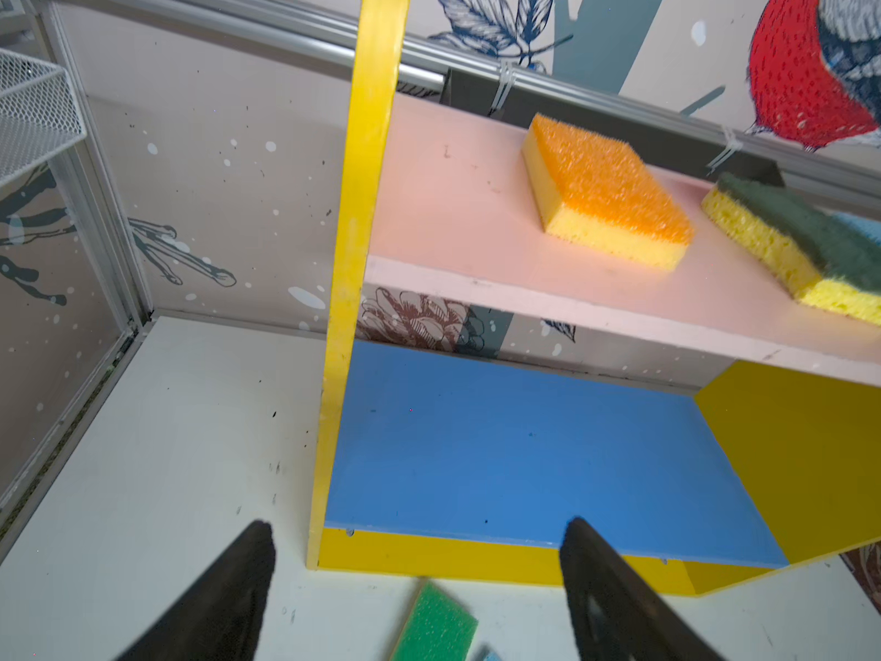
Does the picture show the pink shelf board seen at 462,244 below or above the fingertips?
above

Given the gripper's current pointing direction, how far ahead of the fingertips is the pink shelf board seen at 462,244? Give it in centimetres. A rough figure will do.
about 10 centimetres

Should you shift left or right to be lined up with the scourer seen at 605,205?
right

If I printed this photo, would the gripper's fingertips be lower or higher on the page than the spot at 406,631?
higher

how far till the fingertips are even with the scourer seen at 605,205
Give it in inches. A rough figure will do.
about 5 inches

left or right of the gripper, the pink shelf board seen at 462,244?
right

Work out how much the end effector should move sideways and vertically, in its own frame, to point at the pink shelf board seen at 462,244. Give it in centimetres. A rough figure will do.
right by 2 centimetres, then up by 4 centimetres

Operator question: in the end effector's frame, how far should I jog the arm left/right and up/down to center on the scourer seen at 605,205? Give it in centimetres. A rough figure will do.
right by 9 centimetres, then up by 6 centimetres

